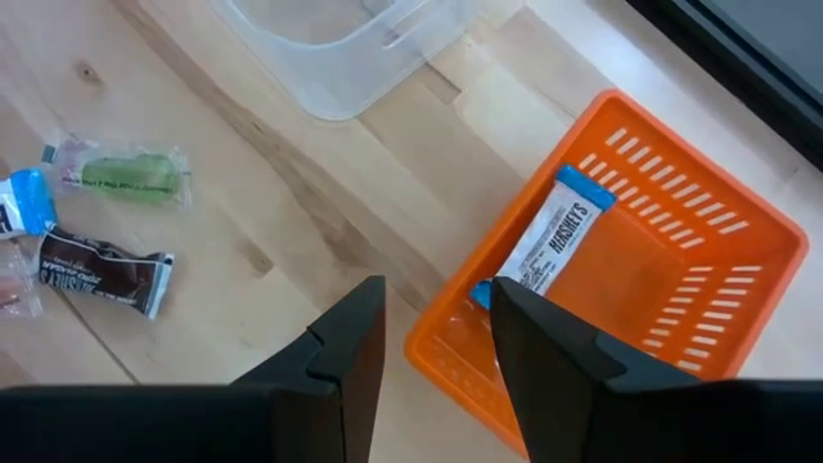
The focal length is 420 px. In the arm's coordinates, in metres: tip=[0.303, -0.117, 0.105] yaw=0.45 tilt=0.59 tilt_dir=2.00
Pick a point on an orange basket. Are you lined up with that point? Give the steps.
Orange basket: pixel (675, 277)
Going straight down, the gripper lands at: (435, 310)
Error right in the image ~ 0.136 m
Error up in the image ~ 0.020 m
Image right, in the arm's axes = (cos(yaw), sin(yaw)) = (cos(0.45), sin(0.45)) = (0.900, 0.435)
Image up, in the arm's axes = (-sin(yaw), cos(yaw)) = (-0.435, 0.900)
Move = error right * image right + error up * image up = 0.136 * (0.900, 0.435) + 0.020 * (-0.435, 0.900) = (0.114, 0.077) m
New position = tip + move = (0.303, -0.117) + (0.114, 0.077) = (0.417, -0.040) m
Length of the move = sqrt(0.114**2 + 0.077**2) = 0.138 m
Lined up (within 0.02 m)? 0.138 >= 0.02, so no
